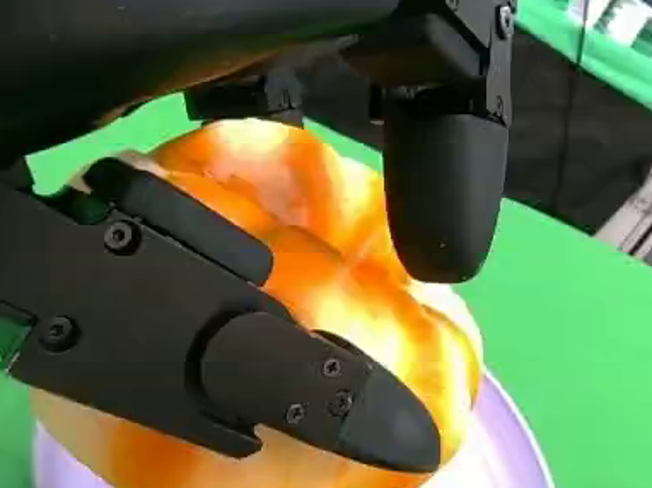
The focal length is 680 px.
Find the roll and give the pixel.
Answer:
(355,301)

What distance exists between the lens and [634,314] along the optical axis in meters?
0.469

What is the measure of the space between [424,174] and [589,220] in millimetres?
974

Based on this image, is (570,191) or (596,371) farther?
(570,191)

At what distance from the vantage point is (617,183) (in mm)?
973

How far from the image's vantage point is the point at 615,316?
1.499ft

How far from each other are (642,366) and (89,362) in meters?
0.412

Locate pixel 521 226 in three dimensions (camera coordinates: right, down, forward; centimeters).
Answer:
(15.2, -1.4, 51.2)

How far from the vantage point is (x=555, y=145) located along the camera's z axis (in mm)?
953

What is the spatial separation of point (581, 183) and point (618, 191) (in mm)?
61

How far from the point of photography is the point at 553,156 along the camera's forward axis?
0.962 metres

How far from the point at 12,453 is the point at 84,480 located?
2.8 cm

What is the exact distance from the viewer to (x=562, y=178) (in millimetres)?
981

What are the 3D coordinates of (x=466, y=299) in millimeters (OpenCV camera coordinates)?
(85, 34, 404)

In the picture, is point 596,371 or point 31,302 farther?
point 596,371

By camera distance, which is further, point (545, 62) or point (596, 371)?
point (545, 62)

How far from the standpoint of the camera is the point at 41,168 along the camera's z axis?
349 millimetres

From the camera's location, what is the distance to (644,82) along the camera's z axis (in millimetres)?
878
